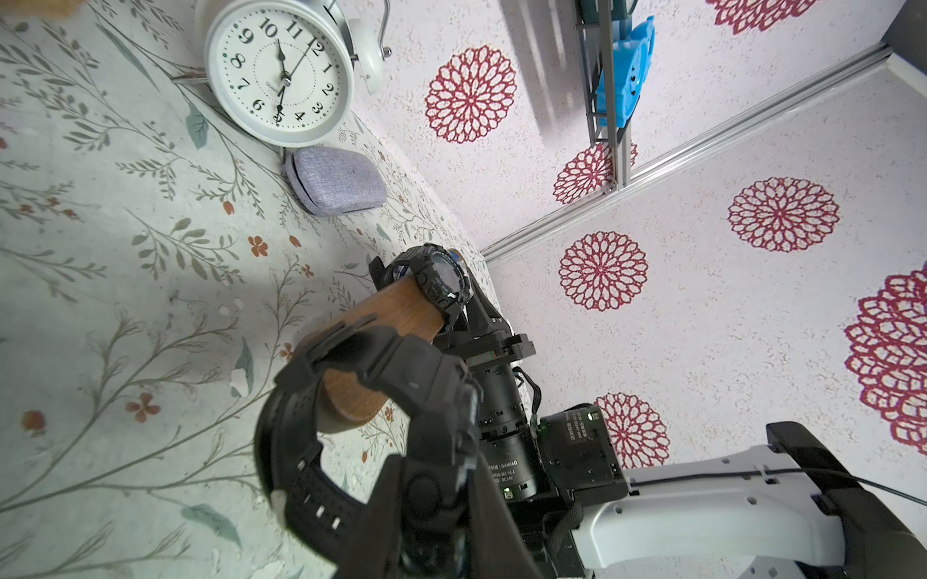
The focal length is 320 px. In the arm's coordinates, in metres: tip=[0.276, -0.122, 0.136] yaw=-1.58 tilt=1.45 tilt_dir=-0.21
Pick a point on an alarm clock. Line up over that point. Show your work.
Alarm clock: pixel (278, 70)
Spot straight below the gripper: (347, 497)
Gap right in the picture ≈ -0.114 m
Gap up in the picture ≈ 0.234 m
Picture right, in the arm's axes = (cos(yaw), sin(yaw)) = (cos(-1.58), sin(-1.58)) = (-0.009, -1.000)
Picture up, in the arm's axes = (-sin(yaw), cos(yaw)) = (1.000, -0.009)
Move = gap right · picture right + gap up · picture up = -0.114 · (-0.009, -1.000) + 0.234 · (1.000, -0.009) = (0.235, 0.112) m
Goal = tip + move = (0.276, -0.122) + (0.235, 0.112) = (0.511, -0.010) m
Length of the move = √(0.235² + 0.112²) = 0.260 m
Lined up before the move (within 0.02 m)? 0.260 ≥ 0.02, so no
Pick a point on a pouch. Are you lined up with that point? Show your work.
Pouch: pixel (337, 180)
Spot straight below the gripper: (347, 497)
Gap right in the picture ≈ -0.031 m
Gap up in the picture ≈ 0.252 m
Picture right, in the arm's axes = (cos(yaw), sin(yaw)) = (cos(-1.58), sin(-1.58)) = (-0.009, -1.000)
Picture up, in the arm's axes = (-sin(yaw), cos(yaw)) = (1.000, -0.009)
Move = gap right · picture right + gap up · picture up = -0.031 · (-0.009, -1.000) + 0.252 · (1.000, -0.009) = (0.252, 0.029) m
Goal = tip + move = (0.276, -0.122) + (0.252, 0.029) = (0.528, -0.093) m
Length of the move = √(0.252² + 0.029²) = 0.254 m
Lined up (within 0.02 m)? 0.254 ≥ 0.02, so no
